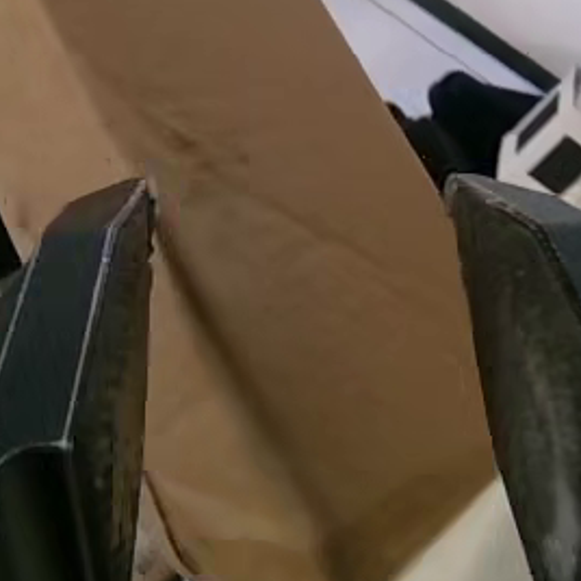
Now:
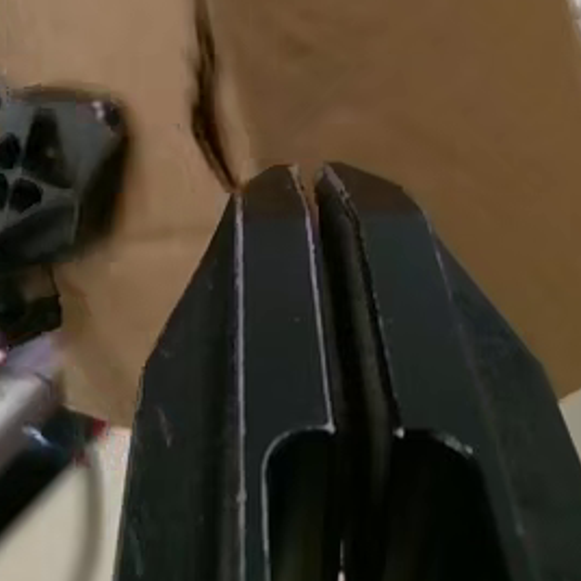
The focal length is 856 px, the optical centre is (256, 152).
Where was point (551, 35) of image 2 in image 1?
moved
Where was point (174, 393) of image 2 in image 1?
on the gripper
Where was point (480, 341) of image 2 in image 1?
on the gripper
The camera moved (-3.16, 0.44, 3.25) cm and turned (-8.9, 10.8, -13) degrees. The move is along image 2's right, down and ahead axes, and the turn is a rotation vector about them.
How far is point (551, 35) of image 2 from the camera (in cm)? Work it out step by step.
Match in image 1: it moved, so can't triangulate
Depth by eye ≈ 13.8 cm
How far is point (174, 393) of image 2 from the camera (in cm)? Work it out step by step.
Match in image 1: it moves with the camera, so can't triangulate
Depth by eye ≈ 6.4 cm
